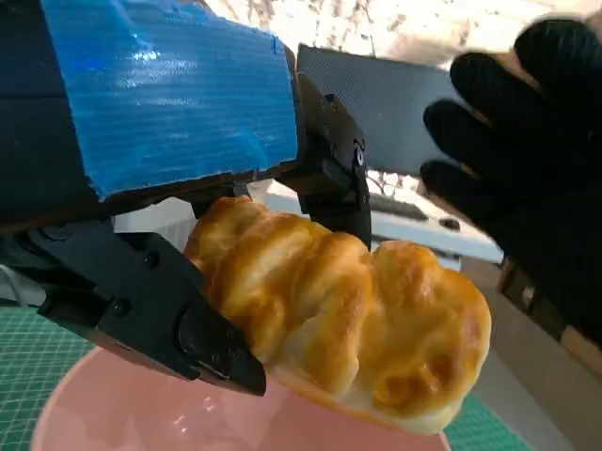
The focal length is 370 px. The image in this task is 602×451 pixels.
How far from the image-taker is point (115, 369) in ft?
0.640

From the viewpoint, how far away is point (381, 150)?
47.01 inches

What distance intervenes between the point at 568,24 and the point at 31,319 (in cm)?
44.8

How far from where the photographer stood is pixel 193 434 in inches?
9.83

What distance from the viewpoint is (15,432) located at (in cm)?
23.9

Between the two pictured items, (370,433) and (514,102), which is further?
(370,433)

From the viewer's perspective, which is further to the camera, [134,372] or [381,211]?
[381,211]

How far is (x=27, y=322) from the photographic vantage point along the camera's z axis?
1.135ft

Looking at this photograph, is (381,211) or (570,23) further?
(381,211)

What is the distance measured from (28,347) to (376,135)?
1.067 meters

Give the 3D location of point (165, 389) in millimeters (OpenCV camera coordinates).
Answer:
(-87, 104, 236)

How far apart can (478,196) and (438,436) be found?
131 mm

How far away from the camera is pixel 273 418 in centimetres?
27.3

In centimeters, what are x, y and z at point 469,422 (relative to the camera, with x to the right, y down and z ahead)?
(16.4, 18.7, 35.1)

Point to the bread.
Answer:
[348,315]

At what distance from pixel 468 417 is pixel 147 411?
30.0 cm

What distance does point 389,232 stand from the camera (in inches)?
42.98

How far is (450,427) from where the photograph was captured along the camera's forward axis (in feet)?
1.112
